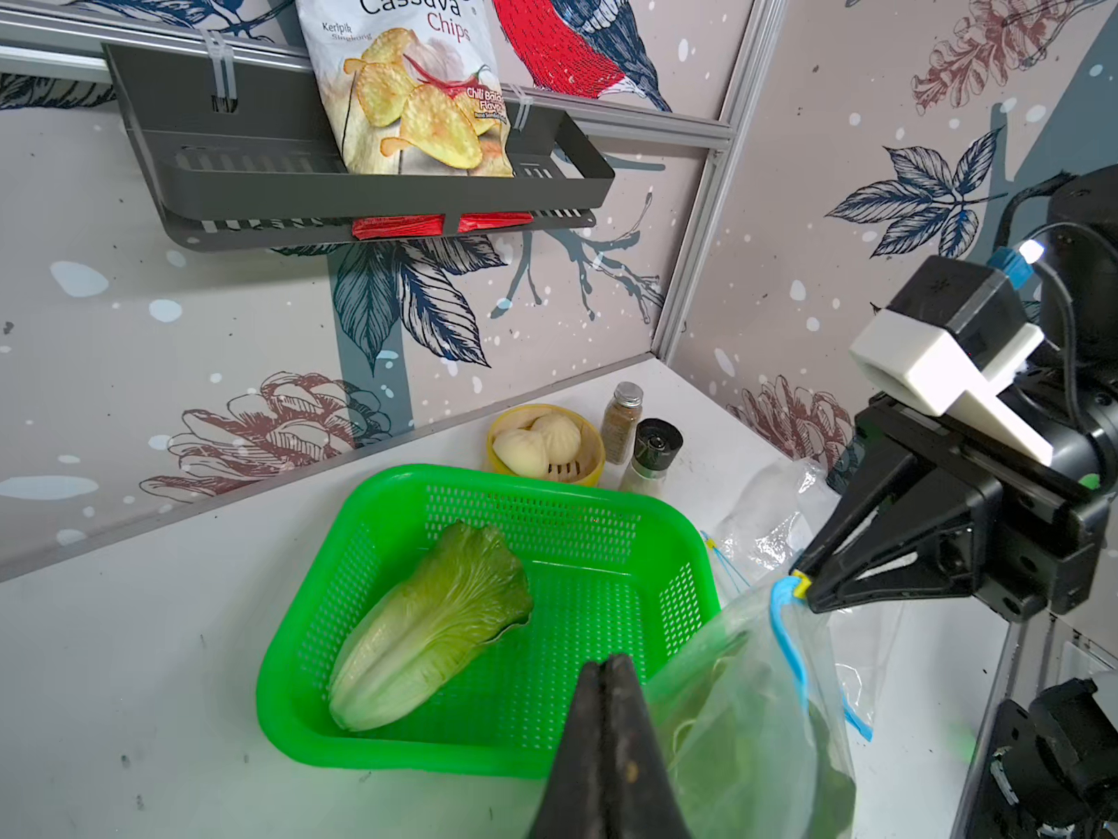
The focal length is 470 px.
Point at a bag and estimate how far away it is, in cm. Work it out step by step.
Location: (404, 56)
Opposite edges: (319, 88), (499, 88)
Size in pixels = 499 − 319 = 180 px
Real size ≈ 15.1 cm
Distance from the camera = focal length × real size ÷ size in pixels = 470 × 15.1 ÷ 180 = 39.4 cm
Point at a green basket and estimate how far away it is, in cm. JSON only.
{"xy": [613, 557], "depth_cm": 57.3}
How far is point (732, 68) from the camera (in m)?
0.80
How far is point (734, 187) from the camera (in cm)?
87.2
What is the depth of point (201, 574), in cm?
47.7
